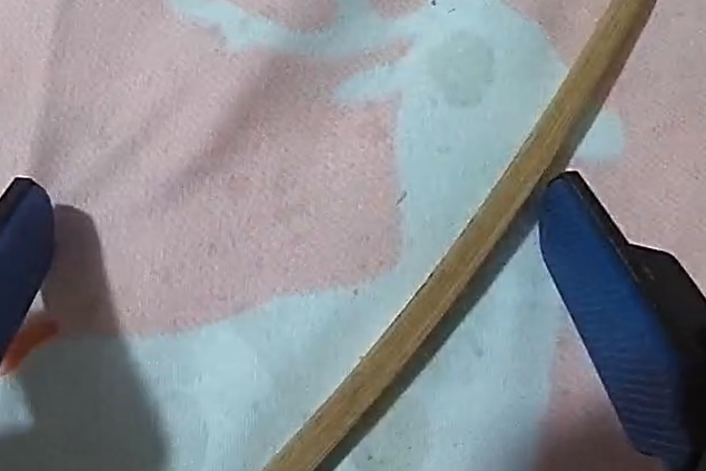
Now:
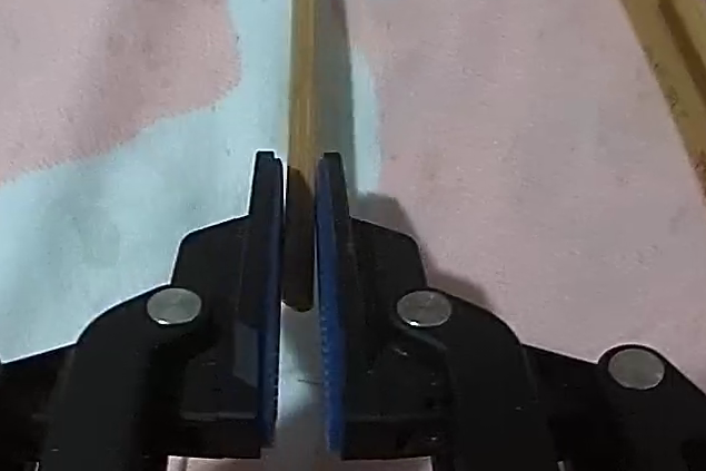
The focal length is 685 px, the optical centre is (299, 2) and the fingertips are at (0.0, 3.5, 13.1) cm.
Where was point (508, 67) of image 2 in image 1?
out of view
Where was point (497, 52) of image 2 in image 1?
[703, 262]
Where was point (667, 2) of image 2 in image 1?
out of view
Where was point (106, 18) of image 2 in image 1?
[227, 129]
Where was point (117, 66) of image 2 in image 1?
[233, 204]
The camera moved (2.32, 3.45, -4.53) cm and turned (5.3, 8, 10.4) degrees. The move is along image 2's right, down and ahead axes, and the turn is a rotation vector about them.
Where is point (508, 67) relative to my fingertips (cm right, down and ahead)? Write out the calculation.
Same point in image 1: out of view, so can't triangulate
Depth by eye ≈ 15.3 cm
Right of the camera ≈ 4.9 cm
Down from the camera ≈ 1.5 cm
Offset = (right, down, depth) − fingertips = (4.9, 1.5, 15.3) − (0.0, 3.5, 13.1) = (4.9, -2.0, 2.2) cm
Between the fingers? no
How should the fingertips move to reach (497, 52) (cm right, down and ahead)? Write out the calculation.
Same point in image 1: (703, 262)
Lens distortion: too large to triangulate
Depth by eye ≈ 15.6 cm
Right of the camera ≈ 4.7 cm
Down from the camera ≈ 1.2 cm
Offset = (right, down, depth) − fingertips = (4.7, 1.2, 15.6) − (0.0, 3.5, 13.1) = (4.7, -2.3, 2.5) cm
Between the fingers? no
